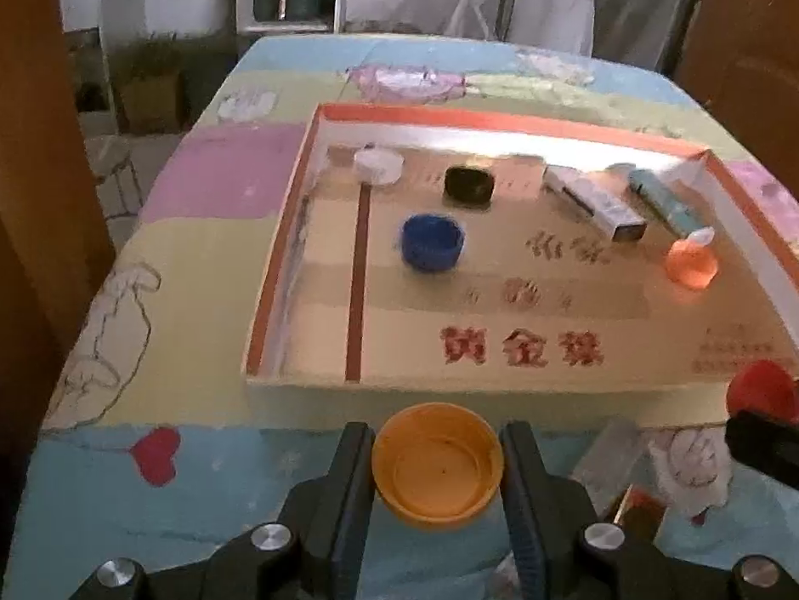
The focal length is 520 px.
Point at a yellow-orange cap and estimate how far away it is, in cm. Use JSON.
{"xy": [435, 463], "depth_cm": 11.3}
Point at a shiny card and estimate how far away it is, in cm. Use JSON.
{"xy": [635, 506], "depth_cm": 16.5}
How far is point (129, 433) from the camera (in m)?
0.17
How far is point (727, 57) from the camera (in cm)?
86.8
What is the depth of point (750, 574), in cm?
6.1
